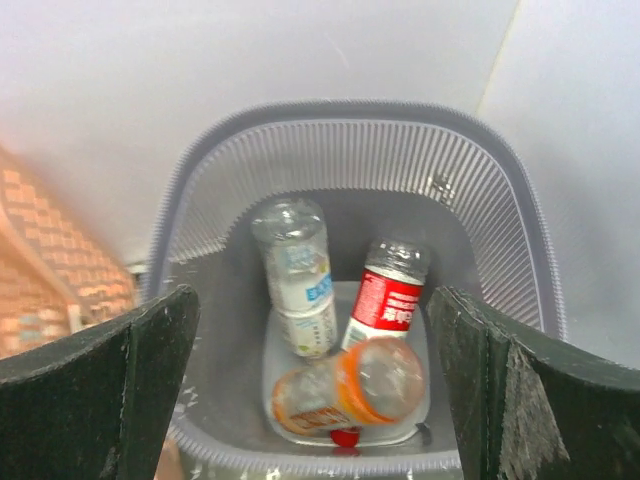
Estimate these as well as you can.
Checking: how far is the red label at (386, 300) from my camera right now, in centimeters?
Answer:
roughly 43.0 centimeters
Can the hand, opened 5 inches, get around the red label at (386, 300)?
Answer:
yes
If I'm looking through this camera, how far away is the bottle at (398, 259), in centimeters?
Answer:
roughly 43.4 centimeters
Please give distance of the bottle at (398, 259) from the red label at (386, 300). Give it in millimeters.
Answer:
roughly 43 millimeters
